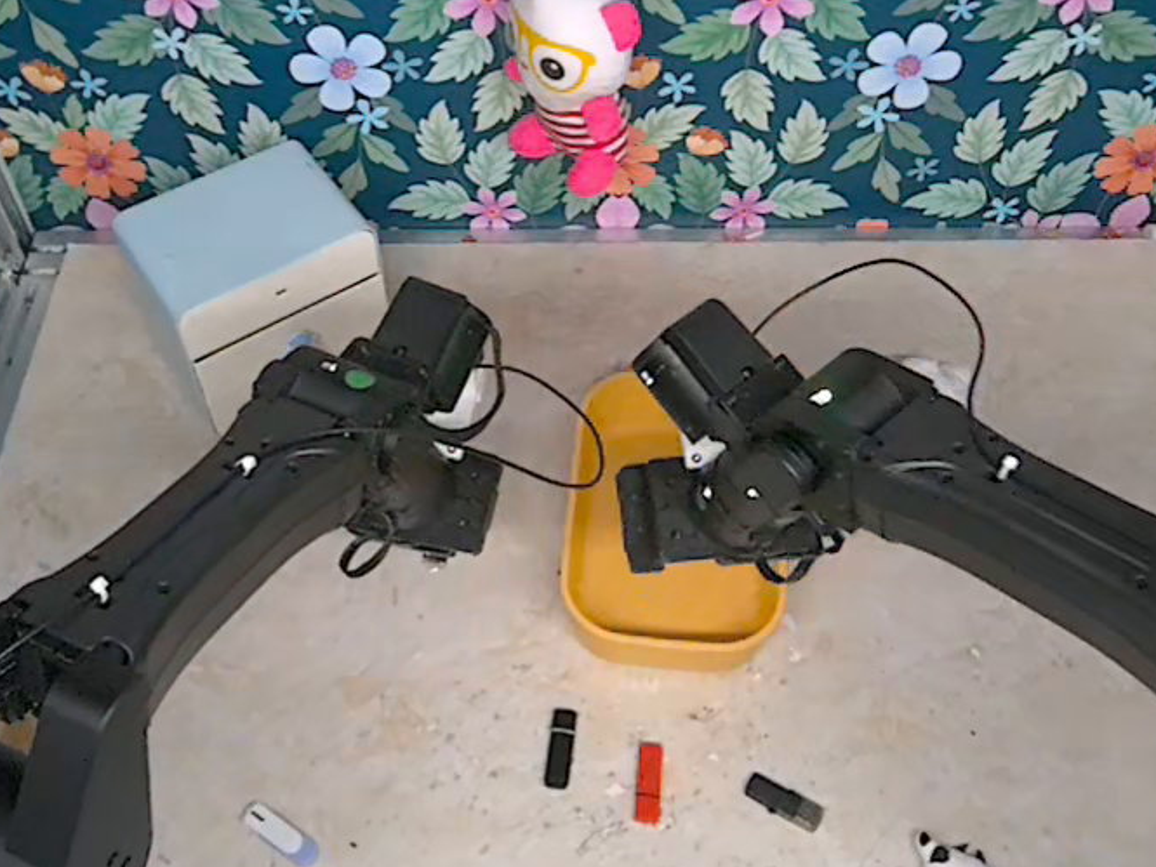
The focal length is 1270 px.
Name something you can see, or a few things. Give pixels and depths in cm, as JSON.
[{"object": "dark grey usb flash drive", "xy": [770, 794], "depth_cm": 88.6}, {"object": "white usb flash drive", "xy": [268, 824], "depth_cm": 87.2}, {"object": "pink white doll toy", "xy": [576, 46], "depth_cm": 99.1}]
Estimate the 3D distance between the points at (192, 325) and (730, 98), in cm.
51.7
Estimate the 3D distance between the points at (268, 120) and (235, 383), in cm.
27.4
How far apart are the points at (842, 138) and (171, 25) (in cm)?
60.8
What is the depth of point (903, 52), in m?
1.114
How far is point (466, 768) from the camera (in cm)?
90.2
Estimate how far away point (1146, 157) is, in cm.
120.5
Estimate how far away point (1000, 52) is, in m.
1.113
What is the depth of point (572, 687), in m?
0.943
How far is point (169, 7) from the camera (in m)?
1.072
